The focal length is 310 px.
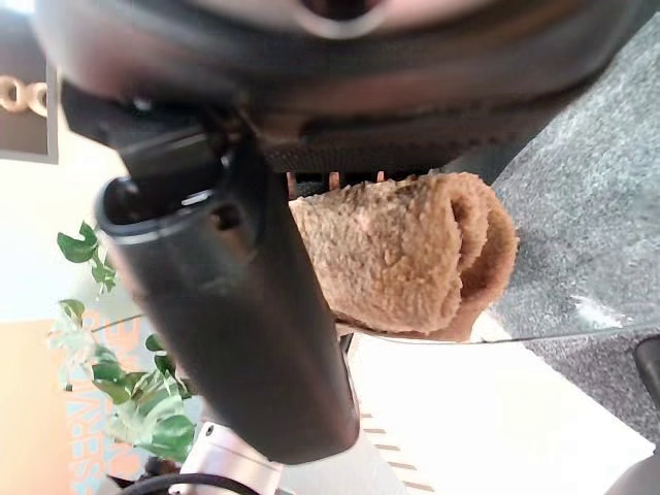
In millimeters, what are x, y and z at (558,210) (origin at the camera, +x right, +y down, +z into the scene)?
(421, -84, 567)

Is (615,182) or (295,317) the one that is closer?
(295,317)

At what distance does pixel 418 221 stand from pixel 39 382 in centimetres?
128.9

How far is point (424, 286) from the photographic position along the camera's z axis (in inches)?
3.36

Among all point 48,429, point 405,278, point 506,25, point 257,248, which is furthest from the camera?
point 48,429

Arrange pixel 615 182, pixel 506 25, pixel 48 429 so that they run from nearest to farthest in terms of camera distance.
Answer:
pixel 506 25
pixel 615 182
pixel 48 429

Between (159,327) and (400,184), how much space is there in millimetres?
68

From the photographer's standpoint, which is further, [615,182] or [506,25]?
[615,182]

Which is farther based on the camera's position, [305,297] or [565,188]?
[565,188]

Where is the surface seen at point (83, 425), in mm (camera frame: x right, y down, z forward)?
(-739, 511, 939)

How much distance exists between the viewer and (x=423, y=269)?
8.4cm

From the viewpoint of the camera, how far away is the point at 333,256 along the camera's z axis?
0.099 meters

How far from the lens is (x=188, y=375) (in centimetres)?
7.4

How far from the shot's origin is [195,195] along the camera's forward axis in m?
0.058

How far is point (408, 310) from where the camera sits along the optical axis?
88 millimetres

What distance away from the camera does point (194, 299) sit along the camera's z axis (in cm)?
6.1

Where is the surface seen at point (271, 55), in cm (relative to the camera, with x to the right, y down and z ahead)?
(-0.8, -2.8, 4.3)

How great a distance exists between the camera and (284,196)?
69 millimetres

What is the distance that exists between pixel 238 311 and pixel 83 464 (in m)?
1.247

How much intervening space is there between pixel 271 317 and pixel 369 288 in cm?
3.5

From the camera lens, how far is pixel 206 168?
0.056m

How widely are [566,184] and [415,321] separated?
2.077 feet

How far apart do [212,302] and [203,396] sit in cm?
3.1
